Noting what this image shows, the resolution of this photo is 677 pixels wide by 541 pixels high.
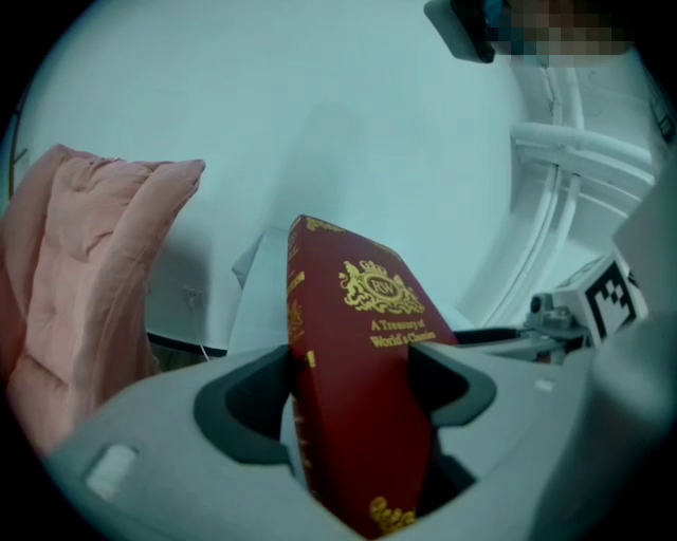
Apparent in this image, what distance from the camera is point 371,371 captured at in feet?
0.28

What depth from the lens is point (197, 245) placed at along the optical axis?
1.244 feet

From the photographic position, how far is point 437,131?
0.47 m

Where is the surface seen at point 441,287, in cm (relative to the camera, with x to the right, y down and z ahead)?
(64.6, 13.0, 97.2)

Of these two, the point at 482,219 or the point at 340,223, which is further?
the point at 482,219

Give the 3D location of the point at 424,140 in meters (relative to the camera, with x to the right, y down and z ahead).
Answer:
(0.305, -0.497, 0.476)

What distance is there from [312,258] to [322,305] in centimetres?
3.8

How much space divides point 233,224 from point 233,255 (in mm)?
98

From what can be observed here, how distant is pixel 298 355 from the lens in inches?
3.23

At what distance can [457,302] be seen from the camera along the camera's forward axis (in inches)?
47.73

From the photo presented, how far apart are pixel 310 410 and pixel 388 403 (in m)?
0.04

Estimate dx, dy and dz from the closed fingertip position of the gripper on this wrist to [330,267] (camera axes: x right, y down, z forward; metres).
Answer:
(-0.019, -0.054, 0.011)

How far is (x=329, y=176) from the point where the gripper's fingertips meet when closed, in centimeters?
47.4

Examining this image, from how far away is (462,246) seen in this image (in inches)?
34.07

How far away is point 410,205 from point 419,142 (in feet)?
0.83

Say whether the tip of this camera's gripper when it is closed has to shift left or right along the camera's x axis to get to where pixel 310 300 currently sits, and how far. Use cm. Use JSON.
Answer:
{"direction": "left", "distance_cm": 3.0}

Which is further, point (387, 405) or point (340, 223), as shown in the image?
point (340, 223)

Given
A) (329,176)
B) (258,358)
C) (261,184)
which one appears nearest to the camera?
(258,358)

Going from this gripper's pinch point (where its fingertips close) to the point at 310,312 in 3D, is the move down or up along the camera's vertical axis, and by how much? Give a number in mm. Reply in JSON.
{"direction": "up", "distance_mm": 26}

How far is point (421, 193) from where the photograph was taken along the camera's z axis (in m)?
0.58

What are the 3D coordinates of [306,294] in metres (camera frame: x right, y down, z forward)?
(-0.025, 0.017, 0.101)

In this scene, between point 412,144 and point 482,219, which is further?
point 482,219

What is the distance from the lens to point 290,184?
1.359 feet

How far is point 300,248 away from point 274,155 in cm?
41.4

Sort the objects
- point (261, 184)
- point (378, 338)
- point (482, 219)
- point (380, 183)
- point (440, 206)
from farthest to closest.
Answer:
1. point (482, 219)
2. point (440, 206)
3. point (380, 183)
4. point (261, 184)
5. point (378, 338)

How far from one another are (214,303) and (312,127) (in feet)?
2.18

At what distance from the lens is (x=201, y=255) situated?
39.6 centimetres
